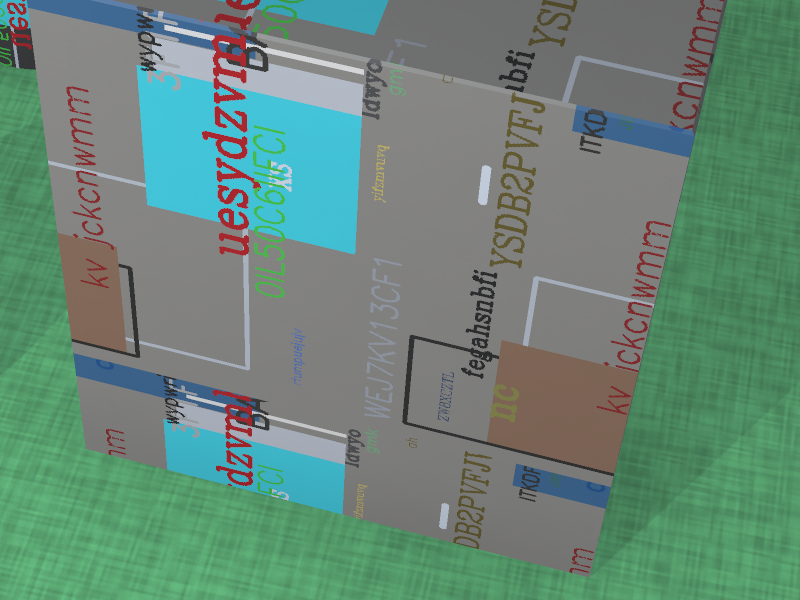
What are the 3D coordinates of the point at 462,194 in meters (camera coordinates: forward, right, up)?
(0.482, 0.015, 0.026)

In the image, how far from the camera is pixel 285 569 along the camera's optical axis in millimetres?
594

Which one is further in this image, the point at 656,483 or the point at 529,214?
the point at 656,483

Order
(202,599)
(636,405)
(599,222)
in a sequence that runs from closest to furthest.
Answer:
(599,222) < (202,599) < (636,405)

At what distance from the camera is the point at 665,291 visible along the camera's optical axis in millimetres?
670

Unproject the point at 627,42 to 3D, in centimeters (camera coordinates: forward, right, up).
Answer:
(46.4, 5.4, 6.1)

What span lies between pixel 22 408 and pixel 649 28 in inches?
10.22

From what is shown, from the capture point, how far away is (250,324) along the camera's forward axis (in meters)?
0.55

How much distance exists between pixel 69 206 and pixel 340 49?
0.11 metres

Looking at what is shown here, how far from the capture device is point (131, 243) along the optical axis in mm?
532

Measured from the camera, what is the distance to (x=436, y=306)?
51.8 cm

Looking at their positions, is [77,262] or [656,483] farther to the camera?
[656,483]

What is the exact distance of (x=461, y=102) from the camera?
0.46 meters

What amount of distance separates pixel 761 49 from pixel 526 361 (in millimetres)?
270

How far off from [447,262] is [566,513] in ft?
0.35

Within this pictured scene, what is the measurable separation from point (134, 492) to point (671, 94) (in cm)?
23.7

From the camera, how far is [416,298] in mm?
517

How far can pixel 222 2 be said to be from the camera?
1.528 ft

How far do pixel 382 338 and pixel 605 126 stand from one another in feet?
0.36

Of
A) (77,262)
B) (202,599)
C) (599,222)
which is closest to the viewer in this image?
(599,222)

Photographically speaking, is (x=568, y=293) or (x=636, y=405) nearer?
(x=568, y=293)

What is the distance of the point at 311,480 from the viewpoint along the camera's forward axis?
597 mm

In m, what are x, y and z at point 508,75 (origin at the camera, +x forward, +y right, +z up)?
(0.455, 0.025, 0.052)
